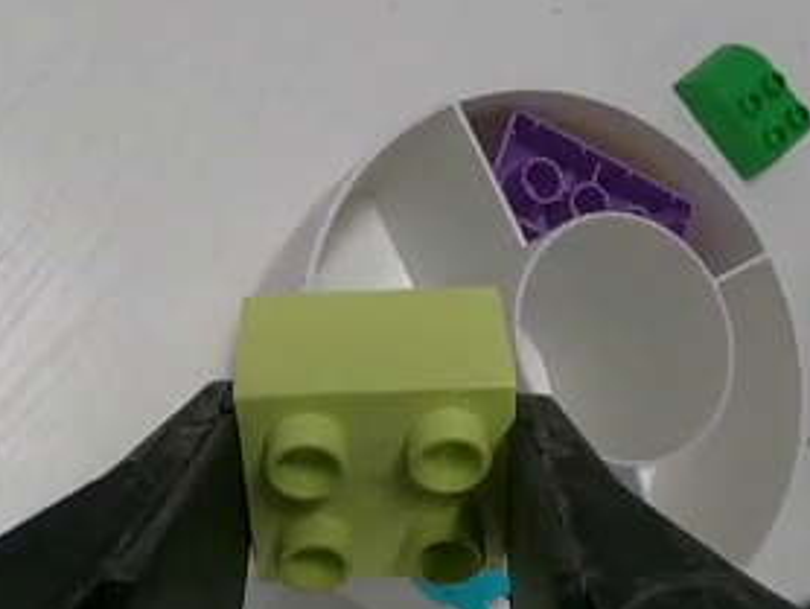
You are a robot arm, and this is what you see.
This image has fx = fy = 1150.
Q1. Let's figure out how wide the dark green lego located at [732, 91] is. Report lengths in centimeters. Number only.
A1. 4.8

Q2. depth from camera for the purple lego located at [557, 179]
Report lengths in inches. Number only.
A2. 12.8

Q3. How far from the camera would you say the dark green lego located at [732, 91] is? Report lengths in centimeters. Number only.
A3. 44.2

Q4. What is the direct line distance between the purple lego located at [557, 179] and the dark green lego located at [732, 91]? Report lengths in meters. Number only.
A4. 0.150

